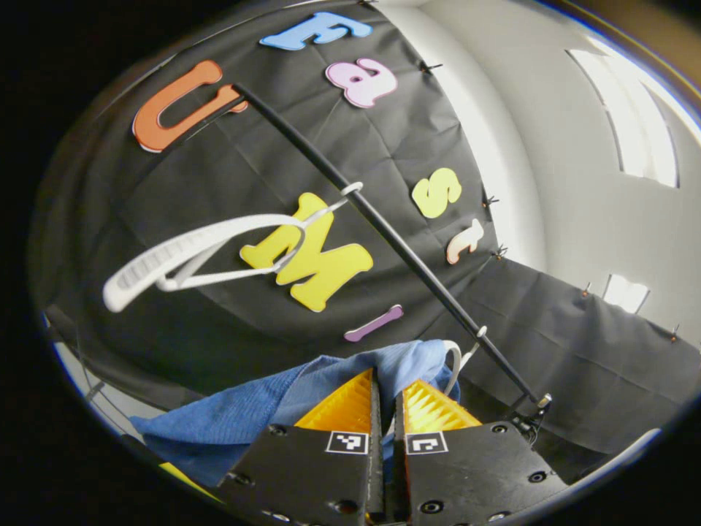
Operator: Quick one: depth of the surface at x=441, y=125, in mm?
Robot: 662 mm
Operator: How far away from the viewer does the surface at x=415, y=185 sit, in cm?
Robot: 73.4 cm
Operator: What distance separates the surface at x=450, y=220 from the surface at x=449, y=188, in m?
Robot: 0.152 m
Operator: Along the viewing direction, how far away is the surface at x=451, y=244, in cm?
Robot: 89.3 cm
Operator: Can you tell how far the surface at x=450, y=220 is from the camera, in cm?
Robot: 86.2 cm
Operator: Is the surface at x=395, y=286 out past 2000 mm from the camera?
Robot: No
